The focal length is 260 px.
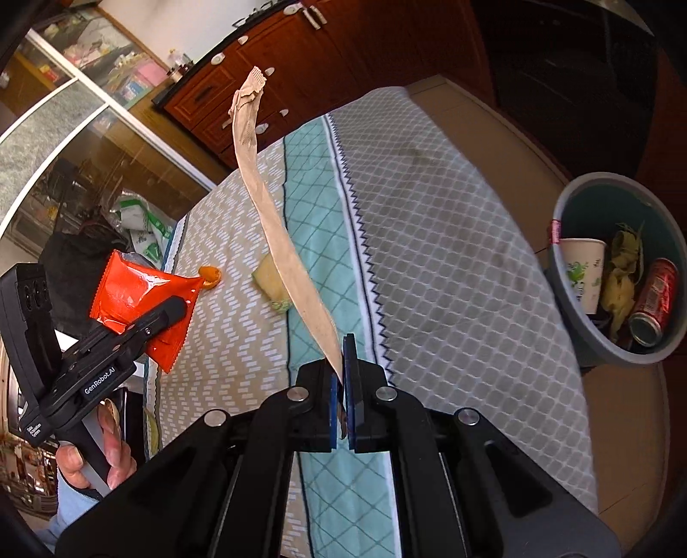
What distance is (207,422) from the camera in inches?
2.40

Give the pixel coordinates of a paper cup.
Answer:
[584, 270]

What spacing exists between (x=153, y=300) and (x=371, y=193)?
235 millimetres

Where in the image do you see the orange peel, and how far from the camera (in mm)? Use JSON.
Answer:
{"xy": [210, 275], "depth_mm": 336}

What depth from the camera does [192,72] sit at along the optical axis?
794 mm

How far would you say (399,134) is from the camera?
29.0cm

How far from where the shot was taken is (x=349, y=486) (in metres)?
0.159

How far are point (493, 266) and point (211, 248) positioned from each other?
39.5cm

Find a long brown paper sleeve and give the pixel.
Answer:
[275, 215]

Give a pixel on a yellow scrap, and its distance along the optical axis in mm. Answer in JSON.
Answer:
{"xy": [268, 278], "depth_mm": 279}

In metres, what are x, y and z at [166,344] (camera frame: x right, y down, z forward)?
(-0.136, 0.053, 0.171)

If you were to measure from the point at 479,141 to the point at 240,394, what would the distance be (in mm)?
1060

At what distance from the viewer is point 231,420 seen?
0.219 ft

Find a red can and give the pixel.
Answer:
[652,300]

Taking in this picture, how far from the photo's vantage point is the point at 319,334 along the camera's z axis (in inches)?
3.96

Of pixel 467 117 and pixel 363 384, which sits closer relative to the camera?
pixel 363 384

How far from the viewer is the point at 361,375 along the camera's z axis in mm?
90

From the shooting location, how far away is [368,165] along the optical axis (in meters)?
0.292

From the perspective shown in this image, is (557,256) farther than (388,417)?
Yes

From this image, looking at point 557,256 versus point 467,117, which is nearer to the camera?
point 557,256

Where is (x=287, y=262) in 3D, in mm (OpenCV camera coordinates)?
(-20, -6, 101)

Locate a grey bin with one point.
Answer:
(610,176)

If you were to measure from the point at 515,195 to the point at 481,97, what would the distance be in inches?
19.13
